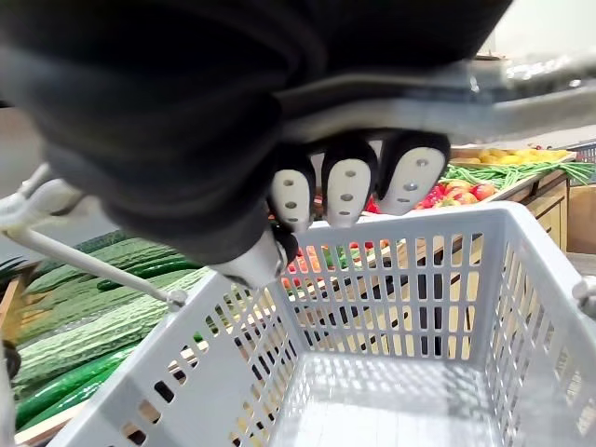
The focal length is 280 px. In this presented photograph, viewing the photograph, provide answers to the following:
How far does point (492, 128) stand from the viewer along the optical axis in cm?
6.5

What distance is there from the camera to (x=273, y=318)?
326 mm

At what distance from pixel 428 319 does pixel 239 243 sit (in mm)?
287

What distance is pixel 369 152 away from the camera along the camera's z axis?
7.8 centimetres

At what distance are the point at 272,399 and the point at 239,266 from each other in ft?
0.880

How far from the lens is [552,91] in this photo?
5.9 cm

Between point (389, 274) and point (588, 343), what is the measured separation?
190 millimetres

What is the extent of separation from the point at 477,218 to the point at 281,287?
0.207m

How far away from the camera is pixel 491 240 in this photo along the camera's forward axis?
9.27 inches

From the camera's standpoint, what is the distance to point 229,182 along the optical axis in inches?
2.37

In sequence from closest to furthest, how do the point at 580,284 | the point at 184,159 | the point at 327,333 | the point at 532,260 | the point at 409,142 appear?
1. the point at 184,159
2. the point at 409,142
3. the point at 580,284
4. the point at 532,260
5. the point at 327,333

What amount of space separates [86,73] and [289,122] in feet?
0.141

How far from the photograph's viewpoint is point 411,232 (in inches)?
10.47

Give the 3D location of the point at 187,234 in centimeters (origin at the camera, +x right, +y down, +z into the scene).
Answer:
(-2.5, 0.0, 6.9)

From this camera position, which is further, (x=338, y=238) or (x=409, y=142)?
(x=338, y=238)

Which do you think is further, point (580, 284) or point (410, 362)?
point (410, 362)

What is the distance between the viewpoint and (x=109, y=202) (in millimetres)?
62

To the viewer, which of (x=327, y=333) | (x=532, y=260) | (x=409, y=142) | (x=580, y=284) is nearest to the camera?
(x=409, y=142)

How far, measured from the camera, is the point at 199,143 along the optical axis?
52mm

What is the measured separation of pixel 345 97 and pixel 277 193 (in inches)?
1.36

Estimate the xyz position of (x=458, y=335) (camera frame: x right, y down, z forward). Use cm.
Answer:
(17.4, 10.5, 29.1)

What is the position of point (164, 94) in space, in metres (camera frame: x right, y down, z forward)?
(-0.020, -0.022, 0.044)

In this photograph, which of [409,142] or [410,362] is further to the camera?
[410,362]
